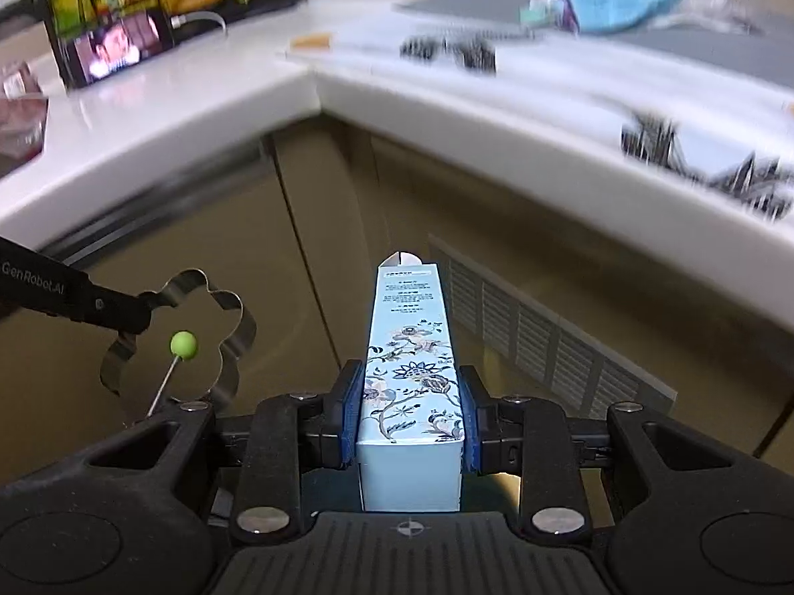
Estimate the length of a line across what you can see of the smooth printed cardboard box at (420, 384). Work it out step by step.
Physical size ≈ 2.4 cm
Edges: (363, 381), (459, 387)
Size in pixels = √((459 - 363)² + (387 - 381)²) = 96 px
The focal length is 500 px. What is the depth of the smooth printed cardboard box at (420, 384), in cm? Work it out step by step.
Distance from the camera = focal length · physical size / size in pixels = 500 · 2.4 / 96 = 12.5 cm
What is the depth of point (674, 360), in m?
0.25
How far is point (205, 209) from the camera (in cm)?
39.1
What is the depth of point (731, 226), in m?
0.17
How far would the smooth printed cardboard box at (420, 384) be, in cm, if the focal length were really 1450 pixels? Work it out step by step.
Distance from the camera = focal length · physical size / size in pixels = 1450 · 2.4 / 96 = 36.2 cm
